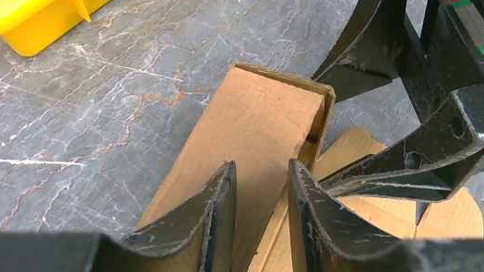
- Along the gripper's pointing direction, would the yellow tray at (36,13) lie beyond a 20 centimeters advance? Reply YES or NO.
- NO
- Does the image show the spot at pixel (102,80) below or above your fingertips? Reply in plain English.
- The spot at pixel (102,80) appears above the fingertips in the image.
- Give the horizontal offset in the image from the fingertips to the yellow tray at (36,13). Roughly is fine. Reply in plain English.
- In the left-right direction, the yellow tray at (36,13) is displaced from the claw by 14 centimeters left.
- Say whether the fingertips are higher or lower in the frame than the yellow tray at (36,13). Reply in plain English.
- In the frame, the fingertips appear lower than the yellow tray at (36,13).
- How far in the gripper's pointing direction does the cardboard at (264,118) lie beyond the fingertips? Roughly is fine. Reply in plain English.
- Along the gripper's pointing direction, the cardboard at (264,118) lies ahead of the fingertips by 3 centimeters.
